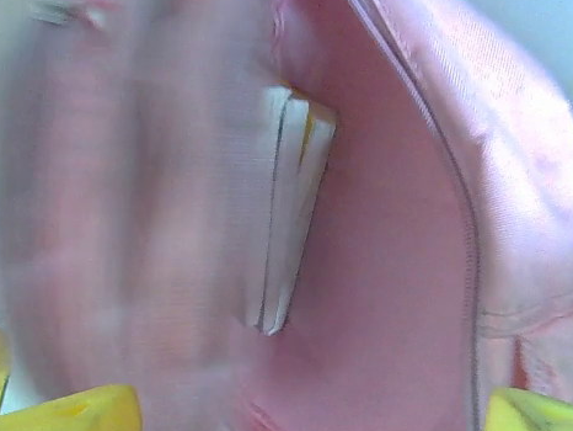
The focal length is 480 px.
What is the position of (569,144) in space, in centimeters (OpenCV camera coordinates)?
(9.2, -2.3, 15.3)

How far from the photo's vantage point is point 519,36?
0.200 meters

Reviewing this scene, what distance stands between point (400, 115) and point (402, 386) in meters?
0.134

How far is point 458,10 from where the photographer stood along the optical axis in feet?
0.502

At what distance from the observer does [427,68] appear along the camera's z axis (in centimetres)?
14.9

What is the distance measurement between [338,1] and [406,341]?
6.64 inches

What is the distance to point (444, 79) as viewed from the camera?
0.147 m

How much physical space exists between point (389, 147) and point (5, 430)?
0.195 m

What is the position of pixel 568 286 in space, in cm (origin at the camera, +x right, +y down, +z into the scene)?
(9.0, 2.3, 14.9)

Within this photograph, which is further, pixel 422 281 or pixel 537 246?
pixel 422 281

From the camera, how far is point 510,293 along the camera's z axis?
0.473ft

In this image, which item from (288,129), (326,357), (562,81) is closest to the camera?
(562,81)

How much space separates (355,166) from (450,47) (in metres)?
0.103

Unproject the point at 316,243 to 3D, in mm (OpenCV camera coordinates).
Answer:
(17, 16, 274)

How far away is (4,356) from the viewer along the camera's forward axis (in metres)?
0.245

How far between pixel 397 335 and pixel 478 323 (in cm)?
9.1

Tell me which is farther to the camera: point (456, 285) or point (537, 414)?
point (456, 285)

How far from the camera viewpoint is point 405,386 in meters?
0.237

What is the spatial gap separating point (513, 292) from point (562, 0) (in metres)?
0.121

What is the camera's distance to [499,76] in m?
0.150

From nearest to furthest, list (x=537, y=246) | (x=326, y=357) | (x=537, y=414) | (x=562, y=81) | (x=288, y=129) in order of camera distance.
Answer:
(x=537, y=414)
(x=537, y=246)
(x=562, y=81)
(x=288, y=129)
(x=326, y=357)

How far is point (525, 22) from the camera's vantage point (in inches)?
7.77

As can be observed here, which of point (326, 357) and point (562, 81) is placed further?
point (326, 357)
